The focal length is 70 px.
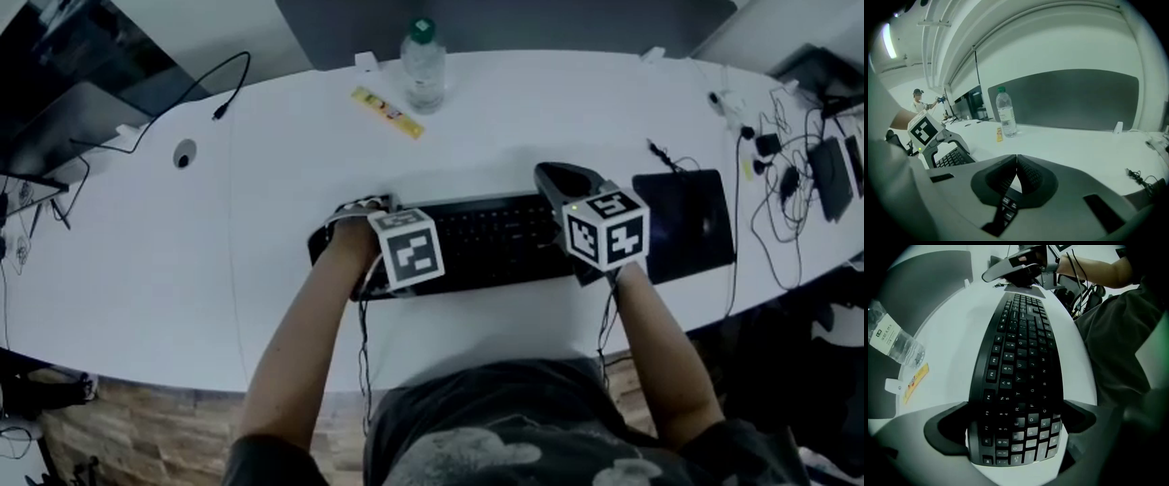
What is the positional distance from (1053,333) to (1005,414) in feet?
0.743

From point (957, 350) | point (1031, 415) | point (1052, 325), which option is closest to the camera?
point (1031, 415)

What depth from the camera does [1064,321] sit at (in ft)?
0.744

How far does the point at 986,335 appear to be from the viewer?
117 millimetres

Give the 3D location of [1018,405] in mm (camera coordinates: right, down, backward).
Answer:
(0, 58, -94)

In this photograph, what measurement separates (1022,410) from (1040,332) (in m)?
0.146

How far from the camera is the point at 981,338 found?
0.458 ft

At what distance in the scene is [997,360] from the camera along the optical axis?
107mm

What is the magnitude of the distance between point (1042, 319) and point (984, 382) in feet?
0.596

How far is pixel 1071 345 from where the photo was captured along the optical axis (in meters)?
0.185

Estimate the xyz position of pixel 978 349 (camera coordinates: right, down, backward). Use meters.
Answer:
(-0.081, -0.032, -0.130)

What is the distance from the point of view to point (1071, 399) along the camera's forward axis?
130mm

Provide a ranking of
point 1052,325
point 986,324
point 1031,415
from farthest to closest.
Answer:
point 1052,325 → point 986,324 → point 1031,415

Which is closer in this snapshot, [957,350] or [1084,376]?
[957,350]

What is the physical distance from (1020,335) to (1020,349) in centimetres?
2.8

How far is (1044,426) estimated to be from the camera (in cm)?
8.9

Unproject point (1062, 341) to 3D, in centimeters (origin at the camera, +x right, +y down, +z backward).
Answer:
(12.9, -7.2, -18.2)

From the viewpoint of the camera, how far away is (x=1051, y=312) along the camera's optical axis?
0.233 m

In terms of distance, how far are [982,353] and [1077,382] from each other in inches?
8.67

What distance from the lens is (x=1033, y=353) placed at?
0.120m

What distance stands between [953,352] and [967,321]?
0.094 meters

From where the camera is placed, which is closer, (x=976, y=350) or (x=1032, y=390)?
(x=1032, y=390)

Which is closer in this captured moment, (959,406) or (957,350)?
(959,406)
